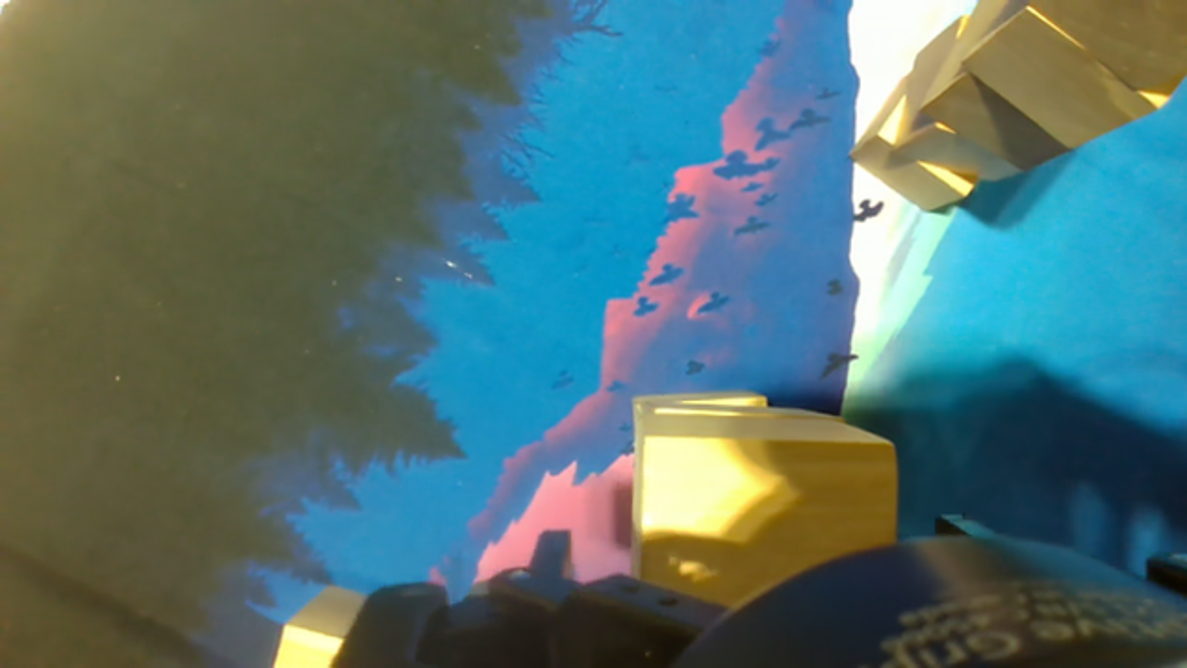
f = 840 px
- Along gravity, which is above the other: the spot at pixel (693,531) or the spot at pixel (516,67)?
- the spot at pixel (693,531)
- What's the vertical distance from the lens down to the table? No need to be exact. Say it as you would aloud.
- forty-three centimetres
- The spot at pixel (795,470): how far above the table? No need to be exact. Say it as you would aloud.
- twenty-three centimetres
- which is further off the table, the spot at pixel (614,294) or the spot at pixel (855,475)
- the spot at pixel (855,475)
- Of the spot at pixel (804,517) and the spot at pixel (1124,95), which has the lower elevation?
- the spot at pixel (1124,95)
